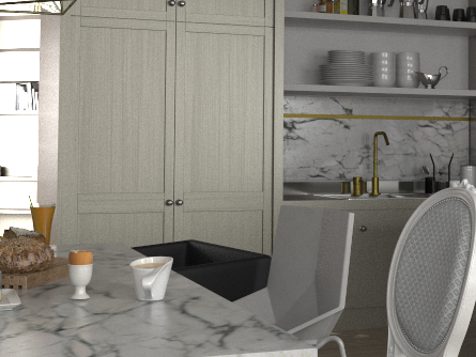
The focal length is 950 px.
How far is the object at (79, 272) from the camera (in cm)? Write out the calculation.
Edges: (80, 250), (80, 300)
Physical size ~ 10.4 cm
Size in the image = 300 - 250 = 50 px
Distance from the camera = focal length * physical size / size in the image = 950 * 10.4 / 50 = 197.6 cm
